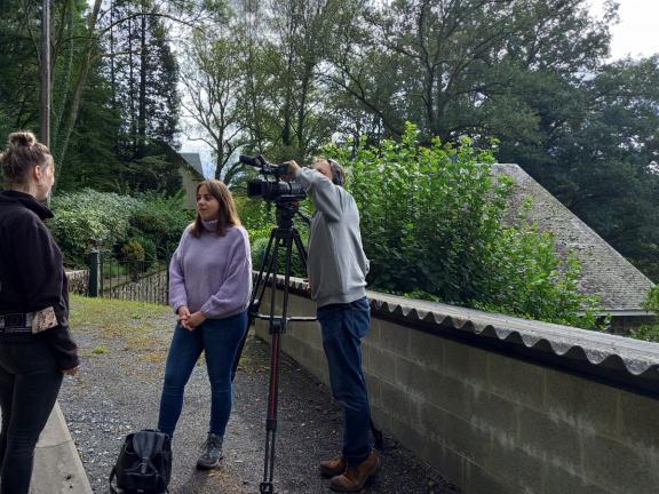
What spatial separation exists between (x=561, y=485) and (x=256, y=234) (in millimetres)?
7081

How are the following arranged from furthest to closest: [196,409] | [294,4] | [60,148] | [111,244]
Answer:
1. [294,4]
2. [60,148]
3. [111,244]
4. [196,409]

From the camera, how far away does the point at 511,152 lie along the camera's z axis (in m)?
31.2

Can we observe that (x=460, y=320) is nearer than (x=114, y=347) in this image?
Yes

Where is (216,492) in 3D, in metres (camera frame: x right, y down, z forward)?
(-0.64, 1.38, 3.30)

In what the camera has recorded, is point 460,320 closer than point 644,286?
Yes

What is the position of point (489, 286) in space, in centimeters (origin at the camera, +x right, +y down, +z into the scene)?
(185, 46, 700)

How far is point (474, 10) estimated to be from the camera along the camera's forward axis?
2794cm

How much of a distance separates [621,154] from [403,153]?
29835mm

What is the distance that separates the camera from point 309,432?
4.38 meters

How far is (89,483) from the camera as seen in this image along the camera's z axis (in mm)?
3296

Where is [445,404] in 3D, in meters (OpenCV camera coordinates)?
(0.70, 0.95, 3.63)

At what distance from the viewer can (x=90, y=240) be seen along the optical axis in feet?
54.1

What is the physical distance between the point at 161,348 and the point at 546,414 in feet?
16.3

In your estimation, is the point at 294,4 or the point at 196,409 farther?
the point at 294,4

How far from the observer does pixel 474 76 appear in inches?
1173

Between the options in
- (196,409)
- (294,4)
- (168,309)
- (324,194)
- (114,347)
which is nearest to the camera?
(324,194)

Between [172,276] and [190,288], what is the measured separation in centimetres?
17

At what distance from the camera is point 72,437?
3949 millimetres

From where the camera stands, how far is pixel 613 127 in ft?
106

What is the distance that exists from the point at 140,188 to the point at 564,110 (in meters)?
24.1

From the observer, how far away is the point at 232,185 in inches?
1271

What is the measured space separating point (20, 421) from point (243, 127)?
1259 inches
